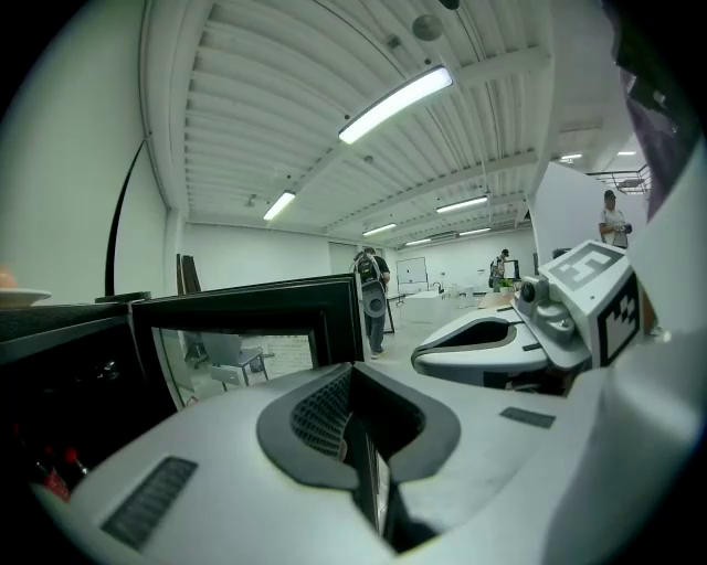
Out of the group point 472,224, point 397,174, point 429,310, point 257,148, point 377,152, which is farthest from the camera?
point 472,224

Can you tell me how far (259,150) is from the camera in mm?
1750

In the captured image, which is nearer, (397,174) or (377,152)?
(377,152)

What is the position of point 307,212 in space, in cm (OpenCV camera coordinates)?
(-112.8, -179.0, 402.8)

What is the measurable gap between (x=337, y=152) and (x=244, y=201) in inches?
90.45

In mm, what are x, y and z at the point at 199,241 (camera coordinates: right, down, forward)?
(-3444, -927, 2948)

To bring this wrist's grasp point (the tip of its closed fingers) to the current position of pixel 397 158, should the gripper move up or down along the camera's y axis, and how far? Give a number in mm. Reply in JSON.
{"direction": "up", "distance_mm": 2051}

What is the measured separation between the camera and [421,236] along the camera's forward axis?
5126 mm

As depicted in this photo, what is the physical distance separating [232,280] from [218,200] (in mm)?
1831

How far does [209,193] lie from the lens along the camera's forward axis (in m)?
2.332

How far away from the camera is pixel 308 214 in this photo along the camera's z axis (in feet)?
13.729

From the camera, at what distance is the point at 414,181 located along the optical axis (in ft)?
9.775

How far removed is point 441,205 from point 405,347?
3.833 metres

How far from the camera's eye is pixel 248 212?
346.7 cm

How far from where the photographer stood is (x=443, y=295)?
3.837 meters

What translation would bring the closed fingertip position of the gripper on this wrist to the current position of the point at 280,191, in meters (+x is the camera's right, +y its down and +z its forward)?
(-1.413, -1.836, 2.789)

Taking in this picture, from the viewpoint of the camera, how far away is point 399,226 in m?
5.046

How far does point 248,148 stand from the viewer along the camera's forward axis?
1.649m

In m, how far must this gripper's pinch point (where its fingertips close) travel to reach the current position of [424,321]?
4.033

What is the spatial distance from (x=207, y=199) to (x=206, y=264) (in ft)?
4.706

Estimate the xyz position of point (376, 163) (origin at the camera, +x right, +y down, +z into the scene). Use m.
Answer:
(0.404, -1.955, 2.404)

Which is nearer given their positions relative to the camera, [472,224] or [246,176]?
[246,176]

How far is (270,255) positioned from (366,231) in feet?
9.461

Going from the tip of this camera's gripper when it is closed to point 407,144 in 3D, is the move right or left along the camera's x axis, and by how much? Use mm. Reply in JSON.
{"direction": "right", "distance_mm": 792}

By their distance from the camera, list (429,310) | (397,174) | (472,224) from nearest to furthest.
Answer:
(397,174)
(429,310)
(472,224)

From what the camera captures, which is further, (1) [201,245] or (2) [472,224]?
(2) [472,224]

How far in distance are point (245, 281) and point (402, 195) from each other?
165.84 inches
